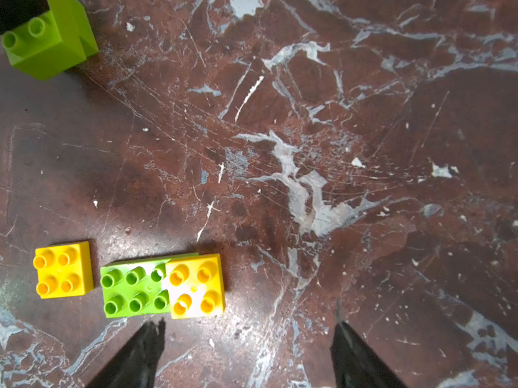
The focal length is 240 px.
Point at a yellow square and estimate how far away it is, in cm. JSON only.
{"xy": [61, 262], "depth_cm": 15.8}
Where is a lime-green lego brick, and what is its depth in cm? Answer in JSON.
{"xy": [126, 285], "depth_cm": 15.5}
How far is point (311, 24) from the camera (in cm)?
15.5
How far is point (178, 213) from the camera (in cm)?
16.4
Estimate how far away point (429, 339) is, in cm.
15.2
